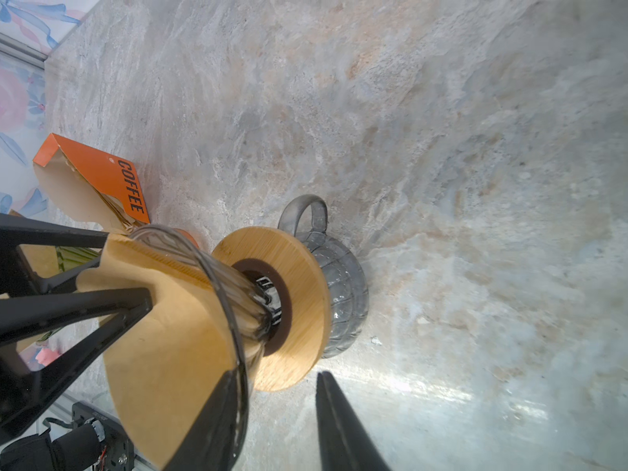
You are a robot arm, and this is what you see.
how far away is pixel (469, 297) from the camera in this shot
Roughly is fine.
Estimated at 0.22 m.
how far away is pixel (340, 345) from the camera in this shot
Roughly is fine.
Estimated at 0.24 m.
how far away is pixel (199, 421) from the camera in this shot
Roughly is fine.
Estimated at 0.06 m.
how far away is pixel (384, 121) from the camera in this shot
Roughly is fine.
Estimated at 0.25 m.
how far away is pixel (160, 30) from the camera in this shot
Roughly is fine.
Estimated at 0.37 m.
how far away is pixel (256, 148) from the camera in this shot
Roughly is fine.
Estimated at 0.30 m.
